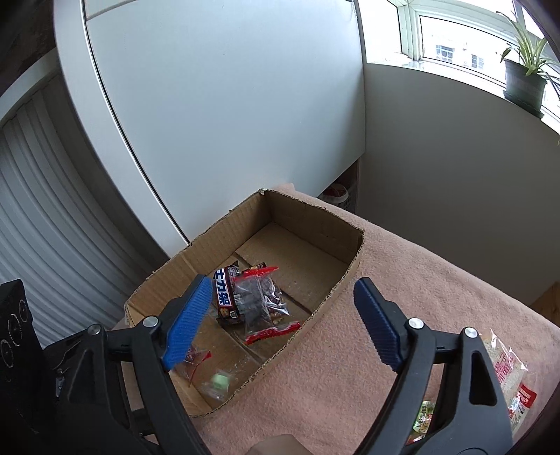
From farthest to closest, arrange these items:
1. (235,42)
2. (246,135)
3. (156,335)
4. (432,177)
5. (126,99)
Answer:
(432,177), (246,135), (235,42), (126,99), (156,335)

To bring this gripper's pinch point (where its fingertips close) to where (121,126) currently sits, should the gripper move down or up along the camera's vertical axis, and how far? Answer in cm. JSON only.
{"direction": "up", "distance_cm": 14.9}

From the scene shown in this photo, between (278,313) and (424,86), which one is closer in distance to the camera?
(278,313)

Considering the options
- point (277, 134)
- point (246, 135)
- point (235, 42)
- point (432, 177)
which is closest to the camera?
point (235, 42)

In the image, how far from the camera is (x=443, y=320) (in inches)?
7.07

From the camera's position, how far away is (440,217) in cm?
59.9

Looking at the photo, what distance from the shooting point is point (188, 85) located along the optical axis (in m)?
0.227

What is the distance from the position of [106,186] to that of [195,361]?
0.327 metres

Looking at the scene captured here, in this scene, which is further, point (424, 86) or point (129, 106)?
point (424, 86)

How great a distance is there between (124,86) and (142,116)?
0.164ft

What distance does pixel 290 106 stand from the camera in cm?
37.5

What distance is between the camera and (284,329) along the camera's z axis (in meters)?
0.198

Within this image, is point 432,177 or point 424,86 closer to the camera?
point 424,86

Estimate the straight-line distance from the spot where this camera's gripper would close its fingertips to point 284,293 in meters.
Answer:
0.132

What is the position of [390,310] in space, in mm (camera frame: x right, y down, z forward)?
(48, 39, 80)

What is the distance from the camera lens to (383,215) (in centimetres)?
79.6

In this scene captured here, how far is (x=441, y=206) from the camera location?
1.877 ft

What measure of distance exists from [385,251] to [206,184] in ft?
0.921

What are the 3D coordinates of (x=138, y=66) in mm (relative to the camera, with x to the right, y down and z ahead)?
(-169, -184, 163)

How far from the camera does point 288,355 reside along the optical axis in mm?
199

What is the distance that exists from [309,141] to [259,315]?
38.5 cm

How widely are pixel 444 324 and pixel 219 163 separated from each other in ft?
1.265

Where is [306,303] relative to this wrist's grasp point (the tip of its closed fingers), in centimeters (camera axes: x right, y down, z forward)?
(2.8, 5.9, 10.7)

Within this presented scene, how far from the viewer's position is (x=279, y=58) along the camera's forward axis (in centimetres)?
30.4

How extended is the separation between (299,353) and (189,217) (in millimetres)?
249

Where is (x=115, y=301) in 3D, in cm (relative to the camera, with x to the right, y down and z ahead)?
(-39.5, 19.2, 37.6)

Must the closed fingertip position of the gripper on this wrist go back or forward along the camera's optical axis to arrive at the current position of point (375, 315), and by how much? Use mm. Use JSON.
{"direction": "back", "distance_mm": 46}
